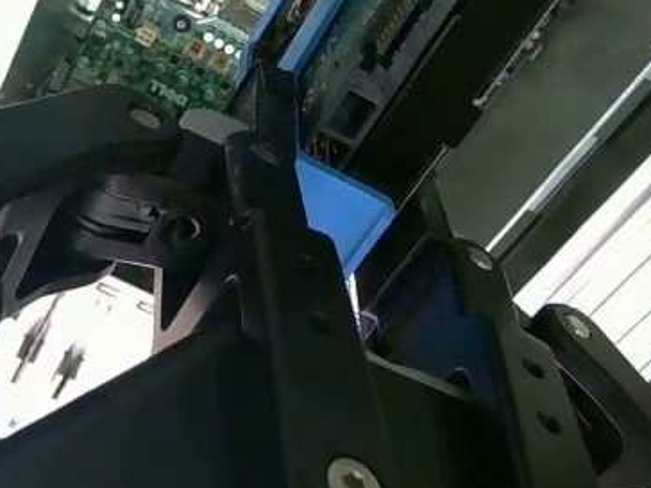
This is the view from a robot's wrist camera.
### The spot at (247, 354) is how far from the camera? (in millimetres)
About 80 mm

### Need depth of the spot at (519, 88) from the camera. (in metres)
About 0.434 m

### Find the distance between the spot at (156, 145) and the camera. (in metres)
About 0.106 m

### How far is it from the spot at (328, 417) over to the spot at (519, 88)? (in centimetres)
About 39.8 cm

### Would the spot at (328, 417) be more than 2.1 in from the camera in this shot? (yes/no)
Yes

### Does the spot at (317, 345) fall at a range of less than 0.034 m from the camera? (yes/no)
No

